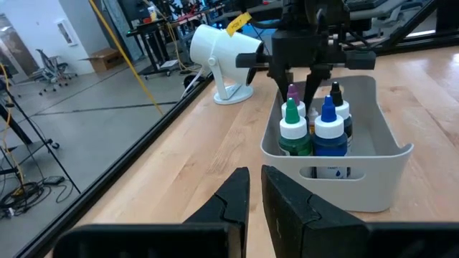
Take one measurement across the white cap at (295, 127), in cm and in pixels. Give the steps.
True span: about 2.7 cm
Endpoints: (280, 130), (307, 126)
Span in pixels = sqrt((307 - 280)^2 + (130 - 126)^2) = 27 px
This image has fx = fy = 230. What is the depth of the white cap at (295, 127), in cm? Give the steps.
Depth = focal length * true span / span in pixels = 230 * 2.7 / 27 = 23.0 cm
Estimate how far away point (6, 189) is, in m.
2.090
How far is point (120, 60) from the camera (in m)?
5.358
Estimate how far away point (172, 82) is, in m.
3.674
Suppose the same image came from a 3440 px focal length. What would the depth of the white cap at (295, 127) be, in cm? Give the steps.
Depth = focal length * true span / span in pixels = 3440 * 2.7 / 27 = 344.0 cm
